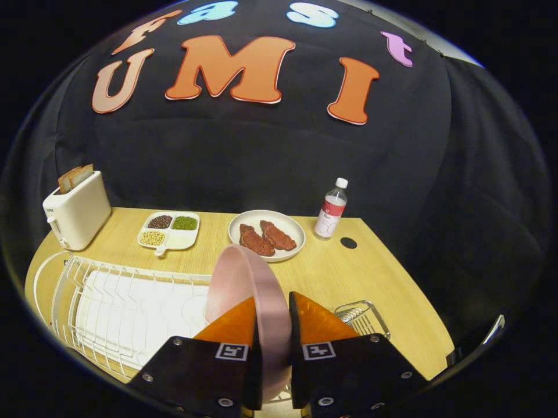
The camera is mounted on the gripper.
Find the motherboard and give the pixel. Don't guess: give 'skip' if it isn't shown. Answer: skip
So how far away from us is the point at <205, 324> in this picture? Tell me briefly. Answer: It's about 23.0 centimeters away.
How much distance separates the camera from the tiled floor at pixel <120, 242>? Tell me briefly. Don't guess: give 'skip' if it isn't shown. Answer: skip
